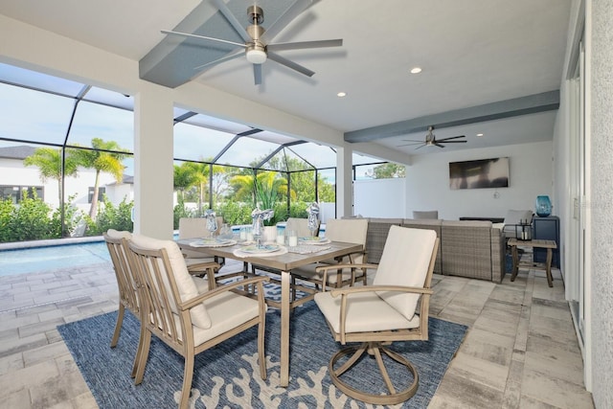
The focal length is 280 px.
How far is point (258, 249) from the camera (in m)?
2.065
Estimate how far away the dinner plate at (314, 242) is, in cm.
248.0
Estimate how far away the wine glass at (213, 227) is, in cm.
266.4
